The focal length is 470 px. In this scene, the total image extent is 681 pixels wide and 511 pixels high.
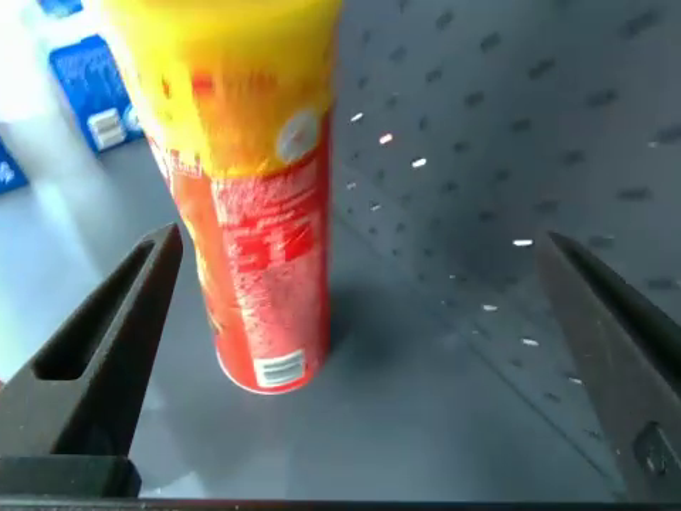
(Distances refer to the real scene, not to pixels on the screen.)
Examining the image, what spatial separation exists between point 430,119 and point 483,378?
0.161m

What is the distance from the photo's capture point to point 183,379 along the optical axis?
0.938 ft

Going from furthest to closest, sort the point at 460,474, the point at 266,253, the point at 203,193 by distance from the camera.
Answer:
the point at 460,474 → the point at 266,253 → the point at 203,193

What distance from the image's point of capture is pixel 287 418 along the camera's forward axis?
273mm

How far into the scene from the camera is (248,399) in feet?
0.918

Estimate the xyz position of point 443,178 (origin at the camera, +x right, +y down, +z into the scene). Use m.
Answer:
(0.058, -0.043, 0.262)

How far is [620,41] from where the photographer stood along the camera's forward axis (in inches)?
6.14

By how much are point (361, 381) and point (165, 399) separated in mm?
120

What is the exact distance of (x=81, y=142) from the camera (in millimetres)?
446

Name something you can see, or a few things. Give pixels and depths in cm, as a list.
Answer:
- can (254, 213): 16.7 cm

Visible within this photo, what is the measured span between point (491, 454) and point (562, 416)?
45 mm

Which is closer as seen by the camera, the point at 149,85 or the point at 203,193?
the point at 149,85

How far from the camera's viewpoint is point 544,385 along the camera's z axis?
259 mm

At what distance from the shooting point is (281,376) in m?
0.262

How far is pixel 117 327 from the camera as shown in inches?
3.34

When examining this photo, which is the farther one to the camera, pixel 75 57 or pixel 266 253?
pixel 75 57

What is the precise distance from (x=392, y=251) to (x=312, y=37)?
0.704 ft

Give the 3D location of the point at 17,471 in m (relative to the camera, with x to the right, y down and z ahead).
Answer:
(-0.043, 0.029, 0.061)
